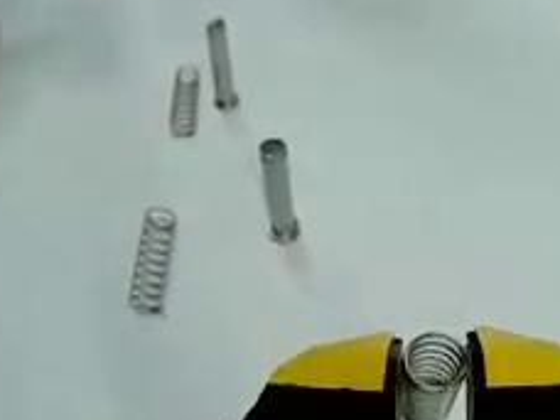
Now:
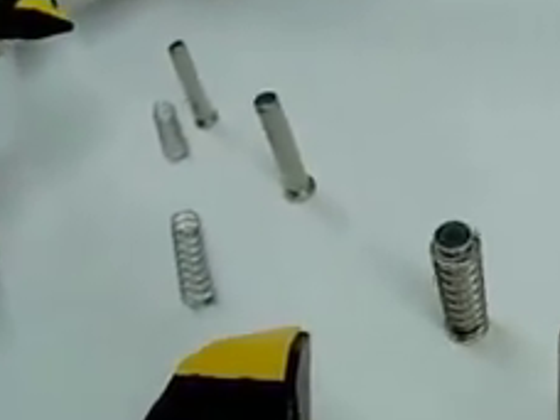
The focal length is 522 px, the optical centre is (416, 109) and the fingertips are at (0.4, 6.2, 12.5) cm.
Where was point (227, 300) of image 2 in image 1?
[171, 315]
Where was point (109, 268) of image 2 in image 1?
[74, 229]
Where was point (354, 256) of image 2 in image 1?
[308, 328]
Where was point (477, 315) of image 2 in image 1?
out of view
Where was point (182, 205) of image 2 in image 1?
[165, 198]
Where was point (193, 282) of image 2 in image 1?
[148, 284]
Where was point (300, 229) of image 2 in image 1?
[268, 271]
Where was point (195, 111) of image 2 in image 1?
[216, 90]
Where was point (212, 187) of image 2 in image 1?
[202, 185]
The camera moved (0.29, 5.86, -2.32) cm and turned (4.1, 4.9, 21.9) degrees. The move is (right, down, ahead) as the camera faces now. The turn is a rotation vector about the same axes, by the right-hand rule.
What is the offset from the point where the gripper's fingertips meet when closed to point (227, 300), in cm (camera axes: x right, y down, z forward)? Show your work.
In image 1: (171, 315)
Lens distortion: too large to triangulate
Depth by eye ≈ 20.7 cm
Right of the camera ≈ -8.3 cm
Down from the camera ≈ 8.4 cm
From the fingertips = (right, down, depth) - fingertips = (-8.3, 8.4, 20.7) - (0.4, 6.2, 12.5) = (-8.7, 2.2, 8.2) cm
Between the fingers? no
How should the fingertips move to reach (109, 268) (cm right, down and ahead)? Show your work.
In image 1: (74, 229)
Lens distortion: too large to triangulate
Depth by eye ≈ 22.7 cm
Right of the camera ≈ -15.9 cm
Down from the camera ≈ 8.3 cm
From the fingertips = (right, down, depth) - fingertips = (-15.9, 8.3, 22.7) - (0.4, 6.2, 12.5) = (-16.3, 2.1, 10.2) cm
Between the fingers? no
